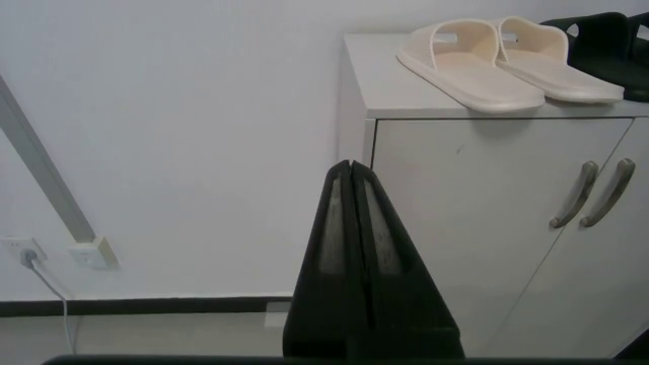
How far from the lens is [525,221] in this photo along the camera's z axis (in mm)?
329

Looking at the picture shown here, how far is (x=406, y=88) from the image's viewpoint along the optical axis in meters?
0.276

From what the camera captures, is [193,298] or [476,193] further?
[193,298]

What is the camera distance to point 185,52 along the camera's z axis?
1.456ft

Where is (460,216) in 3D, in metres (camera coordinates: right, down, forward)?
(0.134, 0.029, 0.317)

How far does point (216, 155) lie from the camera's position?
0.537 metres

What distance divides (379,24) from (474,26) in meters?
0.173

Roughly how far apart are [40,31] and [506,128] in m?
0.554

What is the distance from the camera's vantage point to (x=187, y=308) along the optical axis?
765mm

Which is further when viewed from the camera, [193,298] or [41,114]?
[193,298]

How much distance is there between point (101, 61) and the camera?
444 mm

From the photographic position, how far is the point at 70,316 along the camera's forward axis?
30.05 inches

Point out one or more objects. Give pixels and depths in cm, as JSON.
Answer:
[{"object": "cabinet", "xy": [487, 203], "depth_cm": 31.0}, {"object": "cream slippers", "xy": [507, 61], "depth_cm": 29.3}]

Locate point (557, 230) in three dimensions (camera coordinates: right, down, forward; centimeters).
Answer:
(24.7, 4.6, 34.2)

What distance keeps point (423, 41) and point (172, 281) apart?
68.2 cm

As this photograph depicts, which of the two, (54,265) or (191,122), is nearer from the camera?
(191,122)

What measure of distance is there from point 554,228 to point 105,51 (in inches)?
22.97

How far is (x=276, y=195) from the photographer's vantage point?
23.13 inches
